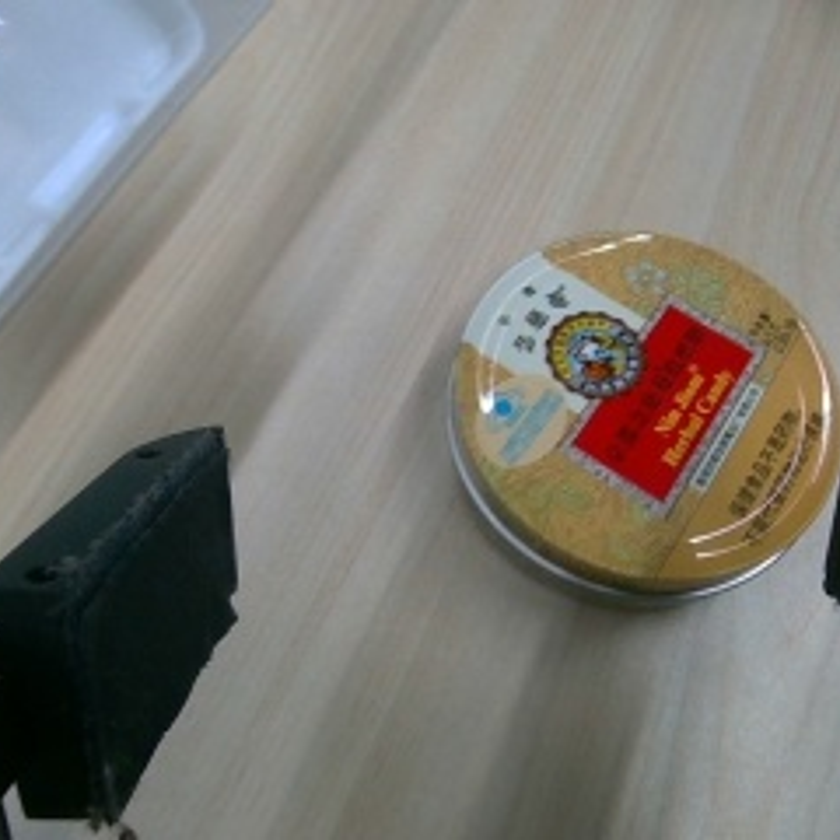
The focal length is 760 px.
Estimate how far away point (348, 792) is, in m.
0.126
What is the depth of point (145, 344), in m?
0.160
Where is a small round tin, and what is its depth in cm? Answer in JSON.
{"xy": [649, 421], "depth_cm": 13.2}
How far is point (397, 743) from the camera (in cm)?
13.0
